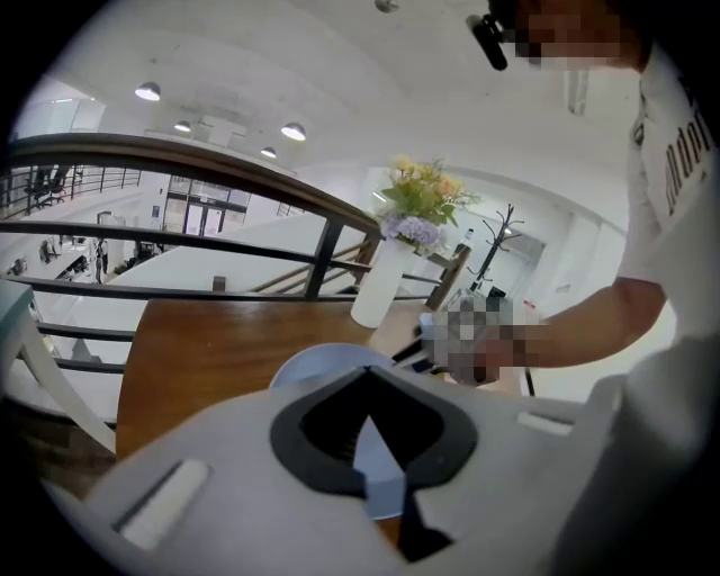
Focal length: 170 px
Question: Would you say pixel (x=387, y=203) lies more than 70 cm from where the camera is?
Answer: no

Question: Which sits closer to the camera, pixel (x=334, y=155) or pixel (x=452, y=145), in this frame? Tell me briefly.
Answer: Pixel (x=452, y=145) sits closer.

Question: Looking from the camera, how much further away is pixel (x=423, y=280) than pixel (x=273, y=316)? Tell me briefly.
Answer: It's 104.0 cm deeper.

